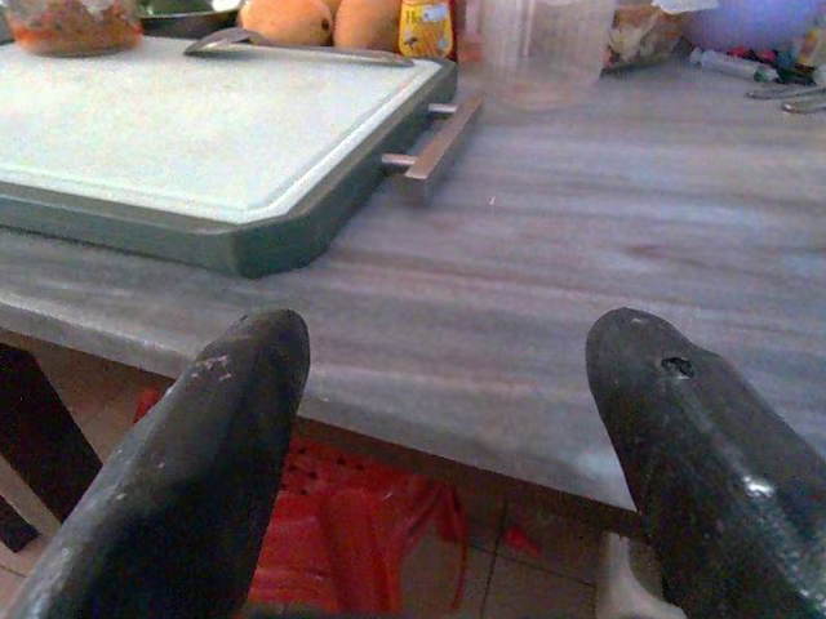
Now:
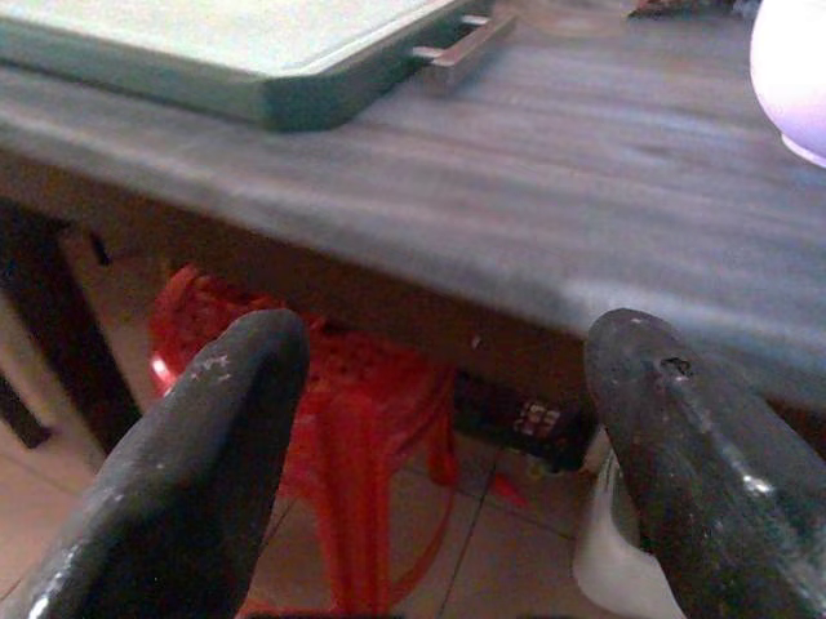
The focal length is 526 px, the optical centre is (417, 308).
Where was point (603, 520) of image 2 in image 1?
[621, 566]
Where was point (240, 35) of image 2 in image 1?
[202, 166]
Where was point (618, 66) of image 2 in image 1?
[592, 142]
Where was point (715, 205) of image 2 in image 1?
[718, 319]
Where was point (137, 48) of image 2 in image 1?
[94, 199]
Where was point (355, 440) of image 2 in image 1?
[359, 531]
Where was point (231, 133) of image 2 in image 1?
[200, 285]
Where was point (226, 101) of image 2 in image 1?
[192, 252]
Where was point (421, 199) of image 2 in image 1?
[410, 353]
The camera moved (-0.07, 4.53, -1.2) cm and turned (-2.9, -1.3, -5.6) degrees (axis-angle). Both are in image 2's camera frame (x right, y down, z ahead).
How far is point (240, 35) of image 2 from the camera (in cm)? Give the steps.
Match in image 1: (202, 166)
Lens distortion: small
With the camera's turn undone = (202, 166) rotated by (2.9, 1.3, 5.6) degrees = (229, 118)
Shift in y = 118 - 35 = 83 px
Pixels from centre = 118 - 308 = -190 px
Depth = (focal length × move down - pixels from centre × move ahead) / shift = (526 × 4.53 - (-190) × (-1.2)) / 83 = (2382.78 - 228) / 83 = 2154.78 / 83 = 26.0 cm
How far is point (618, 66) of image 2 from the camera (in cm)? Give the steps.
Match in image 1: (592, 142)
Lens distortion: small
With the camera's turn undone = (592, 142) rotated by (2.9, 1.3, 5.6) degrees = (626, 130)
Shift in y = 130 - 66 = 64 px
Pixels from centre = 130 - 308 = -178 px
Depth = (focal length × move down - pixels from centre × move ahead) / shift = (526 × 4.53 - (-178) × (-1.2)) / 64 = (2382.78 - 213.6) / 64 = 2169.18 / 64 = 33.9 cm
